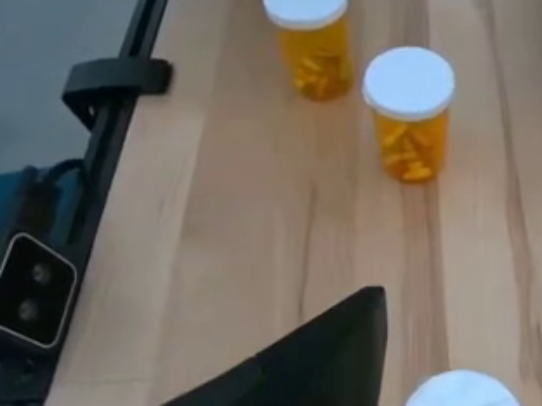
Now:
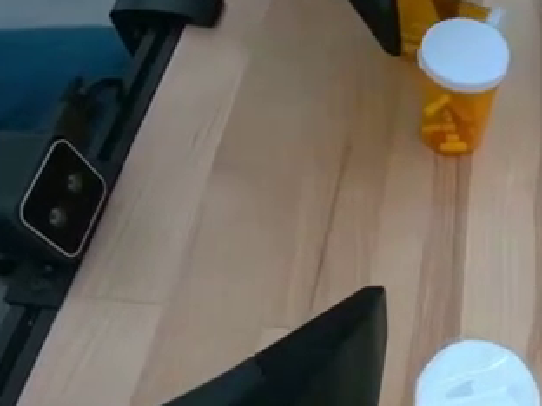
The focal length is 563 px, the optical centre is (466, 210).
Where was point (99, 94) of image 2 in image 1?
[58, 179]
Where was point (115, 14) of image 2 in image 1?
[67, 96]
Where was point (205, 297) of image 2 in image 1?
[190, 365]
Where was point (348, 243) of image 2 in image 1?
[325, 288]
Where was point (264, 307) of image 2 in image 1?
hidden
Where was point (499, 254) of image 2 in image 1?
[478, 273]
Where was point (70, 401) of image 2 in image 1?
out of view
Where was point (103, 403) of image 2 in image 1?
out of view
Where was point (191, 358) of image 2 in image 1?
out of view
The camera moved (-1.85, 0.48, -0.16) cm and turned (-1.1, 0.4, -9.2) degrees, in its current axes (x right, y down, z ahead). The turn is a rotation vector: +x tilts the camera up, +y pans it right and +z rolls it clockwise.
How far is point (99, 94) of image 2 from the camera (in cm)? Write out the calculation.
In image 1: (58, 179)
Lens distortion: small
Without the rotation = (58, 179) rotated by (1.1, -0.4, 9.2) degrees = (62, 102)
Disparity in x = 62 - 99 = -37 px
Pixels from centre = 62 - 466 = -404 px
Depth = (focal length * move right - pixels from centre * move ahead) / disparity = (563 * (-1.85) - (-404) * (-0.16)) / (-37) = (-1041.55 - 64.64) / (-37) = -1106.19 / (-37) = 29.9 cm
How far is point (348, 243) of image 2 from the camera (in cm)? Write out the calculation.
In image 1: (325, 288)
Lens distortion: small
Without the rotation = (325, 288) rotated by (1.1, -0.4, 9.2) degrees = (311, 253)
Disparity in x = 311 - 348 = -37 px
Pixels from centre = 311 - 466 = -155 px
Depth = (focal length * move right - pixels from centre * move ahead) / disparity = (563 * (-1.85) - (-155) * (-0.16)) / (-37) = (-1041.55 - 24.8) / (-37) = -1066.35 / (-37) = 28.8 cm
